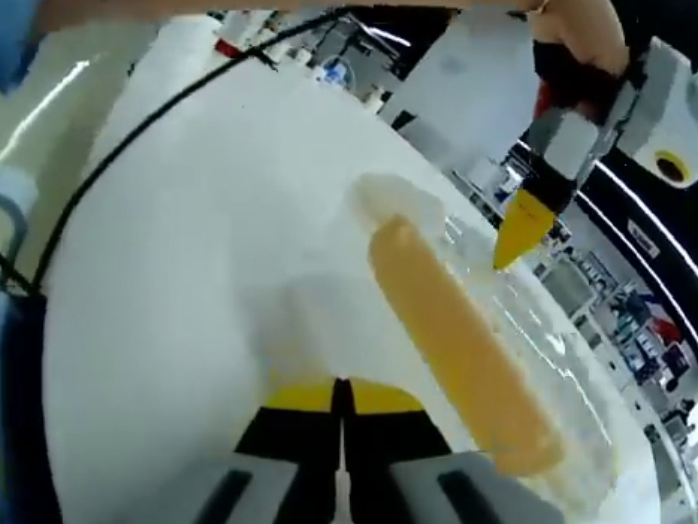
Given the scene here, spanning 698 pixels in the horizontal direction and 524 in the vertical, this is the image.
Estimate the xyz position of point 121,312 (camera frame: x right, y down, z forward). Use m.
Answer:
(-0.099, 0.024, 0.110)

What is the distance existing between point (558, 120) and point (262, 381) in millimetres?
204

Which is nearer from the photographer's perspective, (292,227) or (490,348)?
(490,348)

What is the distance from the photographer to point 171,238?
0.519ft

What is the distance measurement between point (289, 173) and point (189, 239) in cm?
17.5

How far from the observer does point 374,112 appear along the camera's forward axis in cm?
156.8

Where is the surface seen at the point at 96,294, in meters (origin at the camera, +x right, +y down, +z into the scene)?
(-0.112, 0.017, 0.106)

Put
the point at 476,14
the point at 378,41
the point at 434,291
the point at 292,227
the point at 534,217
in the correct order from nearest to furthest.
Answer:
the point at 434,291
the point at 534,217
the point at 292,227
the point at 476,14
the point at 378,41

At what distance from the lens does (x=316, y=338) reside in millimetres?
177

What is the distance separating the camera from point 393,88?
3.53 meters

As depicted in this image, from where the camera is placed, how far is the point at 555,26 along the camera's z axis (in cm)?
10.2

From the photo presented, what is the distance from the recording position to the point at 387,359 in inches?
7.88

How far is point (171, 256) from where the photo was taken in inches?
5.92

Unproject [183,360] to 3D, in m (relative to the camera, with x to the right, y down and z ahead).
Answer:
(-0.070, 0.043, 0.116)

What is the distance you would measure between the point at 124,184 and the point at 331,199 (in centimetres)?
21.9

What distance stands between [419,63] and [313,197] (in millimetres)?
3823

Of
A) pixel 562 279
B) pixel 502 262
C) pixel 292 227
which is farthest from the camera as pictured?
pixel 562 279

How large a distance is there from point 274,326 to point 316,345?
2.6 centimetres

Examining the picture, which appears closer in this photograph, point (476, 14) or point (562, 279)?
point (562, 279)

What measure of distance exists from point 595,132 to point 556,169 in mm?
36

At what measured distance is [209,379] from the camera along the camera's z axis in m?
0.12

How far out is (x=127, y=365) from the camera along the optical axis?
98mm

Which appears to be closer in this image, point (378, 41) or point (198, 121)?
point (198, 121)
